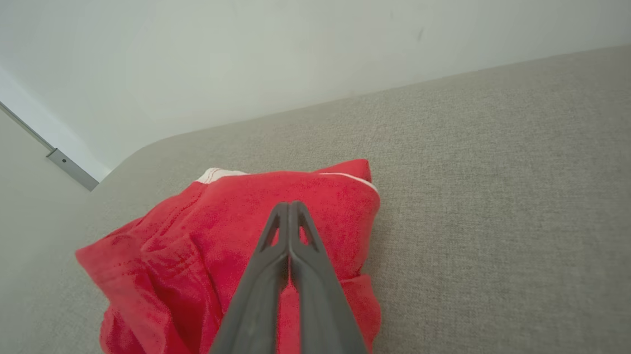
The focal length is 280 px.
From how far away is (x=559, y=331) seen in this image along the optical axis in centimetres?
10.4

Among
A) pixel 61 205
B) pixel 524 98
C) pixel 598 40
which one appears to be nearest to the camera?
pixel 524 98

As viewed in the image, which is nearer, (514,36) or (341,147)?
(341,147)

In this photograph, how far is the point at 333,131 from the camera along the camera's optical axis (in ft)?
0.959

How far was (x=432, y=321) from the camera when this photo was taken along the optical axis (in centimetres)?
12.5

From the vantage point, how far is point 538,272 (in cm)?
12.2

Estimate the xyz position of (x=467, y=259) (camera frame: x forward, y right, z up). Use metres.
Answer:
(0.139, 0.077, -0.042)

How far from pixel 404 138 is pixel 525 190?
0.316 ft

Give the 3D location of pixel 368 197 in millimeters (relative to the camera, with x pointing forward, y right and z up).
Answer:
(145, 28, -11)

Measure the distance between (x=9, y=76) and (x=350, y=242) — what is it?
3.737 feet

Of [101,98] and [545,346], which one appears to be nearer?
[545,346]

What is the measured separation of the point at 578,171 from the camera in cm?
14.9

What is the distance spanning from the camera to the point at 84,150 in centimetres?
88.9

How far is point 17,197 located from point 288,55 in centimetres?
93.8

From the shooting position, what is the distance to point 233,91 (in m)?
0.567

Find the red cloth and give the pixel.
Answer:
(193,249)

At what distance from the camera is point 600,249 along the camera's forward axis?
11.9 cm

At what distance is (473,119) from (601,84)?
82 millimetres
